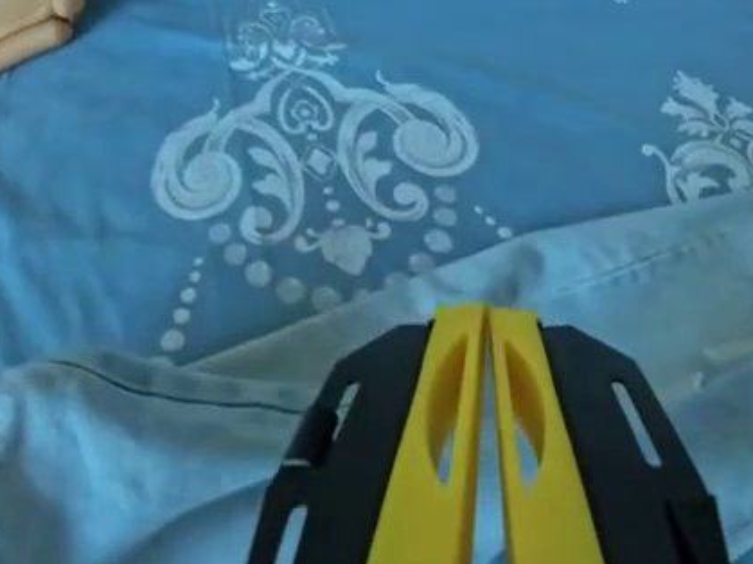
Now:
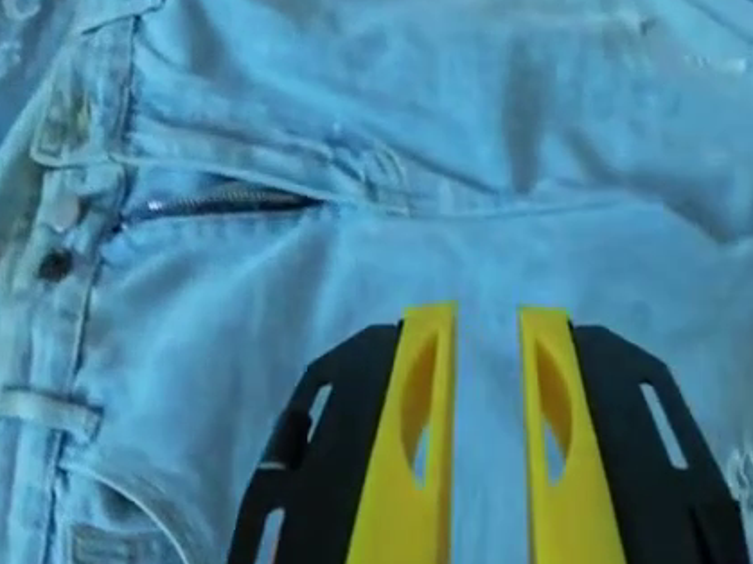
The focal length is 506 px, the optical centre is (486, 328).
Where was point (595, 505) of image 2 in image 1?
moved
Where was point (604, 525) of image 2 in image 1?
moved
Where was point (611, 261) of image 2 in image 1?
out of view
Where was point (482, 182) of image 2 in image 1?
out of view
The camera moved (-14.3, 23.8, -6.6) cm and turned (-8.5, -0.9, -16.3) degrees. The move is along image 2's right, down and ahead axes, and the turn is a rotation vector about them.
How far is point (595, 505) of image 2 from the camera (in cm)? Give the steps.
Same point in image 1: it moved, so can't triangulate
Estimated depth ≈ 7.6 cm
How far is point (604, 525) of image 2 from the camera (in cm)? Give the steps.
Same point in image 1: it moved, so can't triangulate
Estimated depth ≈ 7.3 cm
